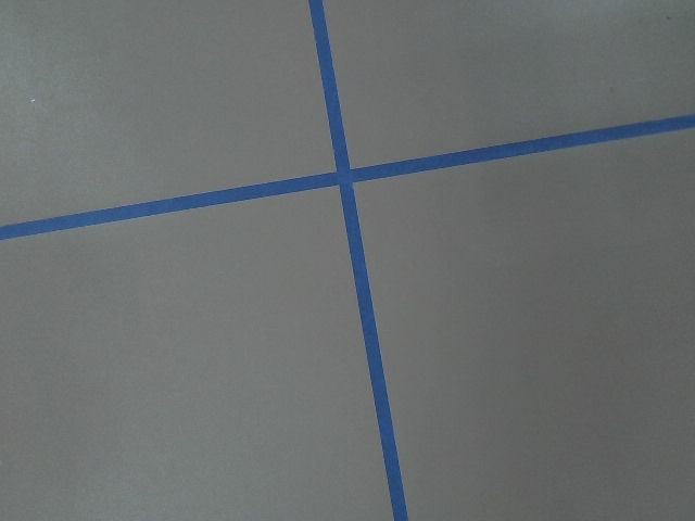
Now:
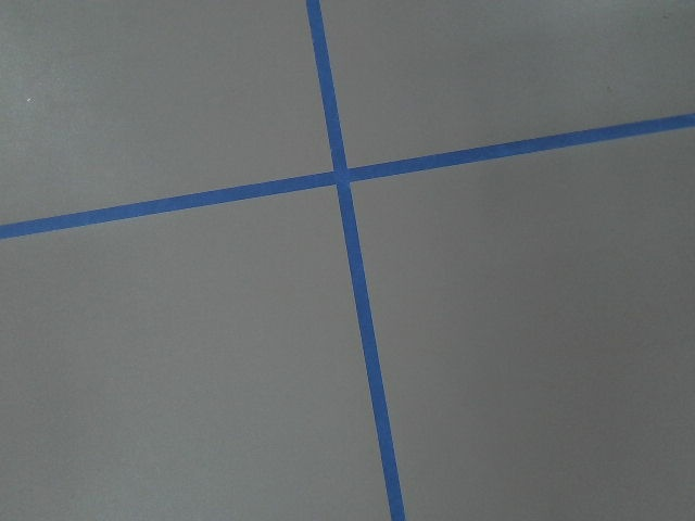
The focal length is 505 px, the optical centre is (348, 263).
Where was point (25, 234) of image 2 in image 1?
[29, 235]
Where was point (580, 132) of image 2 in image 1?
[583, 133]
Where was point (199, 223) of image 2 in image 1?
[202, 223]
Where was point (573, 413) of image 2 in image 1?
[576, 413]
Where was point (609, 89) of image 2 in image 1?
[612, 90]
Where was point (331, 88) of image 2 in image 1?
[334, 89]
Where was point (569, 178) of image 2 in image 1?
[572, 179]
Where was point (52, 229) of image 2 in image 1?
[56, 229]
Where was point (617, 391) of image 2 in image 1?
[619, 391]
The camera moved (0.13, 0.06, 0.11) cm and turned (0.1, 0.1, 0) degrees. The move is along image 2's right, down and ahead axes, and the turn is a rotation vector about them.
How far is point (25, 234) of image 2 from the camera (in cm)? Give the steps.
In image 1: (29, 235)
Lens distortion: small
With the camera's turn undone = (29, 235) rotated by (-0.1, -0.1, 0) degrees = (28, 236)
Disparity in x = 28 − 25 = 3 px, too small to triangulate
Depth by eye ≈ 36.5 cm
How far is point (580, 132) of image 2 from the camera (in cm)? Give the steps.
In image 1: (583, 133)
Lens distortion: small
With the camera's turn undone = (583, 133) rotated by (-0.1, -0.1, 0) degrees = (582, 134)
Disparity in x = 582 − 580 = 2 px, too small to triangulate
Depth by eye ≈ 36.6 cm
